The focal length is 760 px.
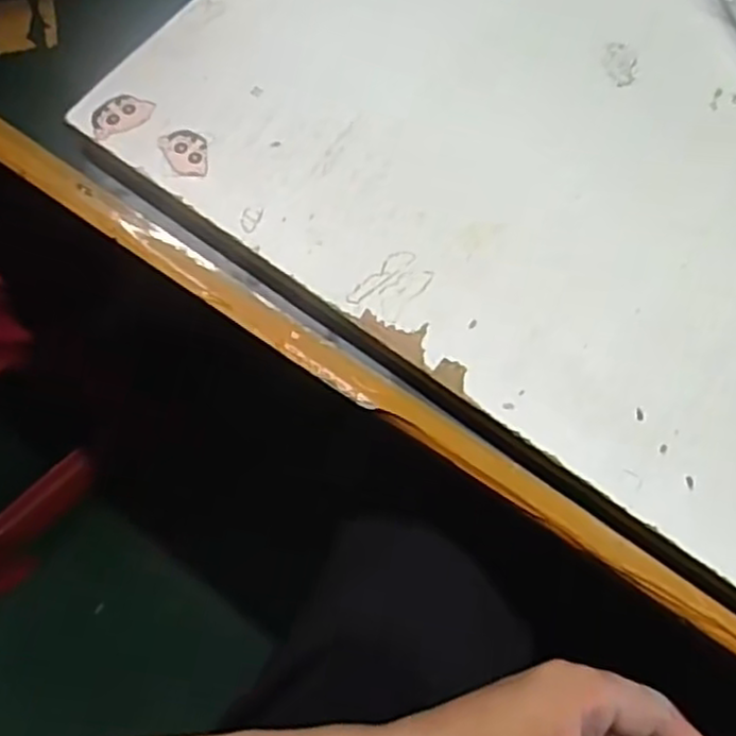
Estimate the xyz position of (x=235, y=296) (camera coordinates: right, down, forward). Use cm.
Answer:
(-8.2, -4.4, 47.2)

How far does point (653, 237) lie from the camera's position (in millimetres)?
458

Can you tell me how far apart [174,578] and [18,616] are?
0.245 metres

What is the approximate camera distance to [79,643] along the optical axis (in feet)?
3.891

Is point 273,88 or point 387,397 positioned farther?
point 273,88

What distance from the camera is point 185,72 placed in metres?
0.505

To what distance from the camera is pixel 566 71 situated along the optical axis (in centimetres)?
50.1

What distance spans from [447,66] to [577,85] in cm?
8.9

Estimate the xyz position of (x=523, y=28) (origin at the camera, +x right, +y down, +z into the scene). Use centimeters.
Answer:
(10.9, -24.0, 51.6)

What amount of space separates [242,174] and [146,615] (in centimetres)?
91.0

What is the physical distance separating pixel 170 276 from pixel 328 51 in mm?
188

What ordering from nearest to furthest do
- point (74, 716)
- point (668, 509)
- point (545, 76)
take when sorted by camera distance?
1. point (668, 509)
2. point (545, 76)
3. point (74, 716)

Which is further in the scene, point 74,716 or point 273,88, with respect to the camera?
point 74,716

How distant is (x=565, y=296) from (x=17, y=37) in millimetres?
437

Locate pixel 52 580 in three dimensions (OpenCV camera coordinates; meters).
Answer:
(-0.483, 0.323, 1.223)

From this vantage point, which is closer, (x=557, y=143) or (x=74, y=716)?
(x=557, y=143)

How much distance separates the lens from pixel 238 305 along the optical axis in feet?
1.544

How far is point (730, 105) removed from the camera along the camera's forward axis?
494 millimetres

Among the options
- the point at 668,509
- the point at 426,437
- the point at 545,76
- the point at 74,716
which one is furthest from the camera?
the point at 74,716

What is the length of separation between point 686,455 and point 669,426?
0.018 m

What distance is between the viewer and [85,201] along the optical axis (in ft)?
1.657

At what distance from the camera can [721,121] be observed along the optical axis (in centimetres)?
48.9

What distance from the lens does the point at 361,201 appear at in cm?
46.7
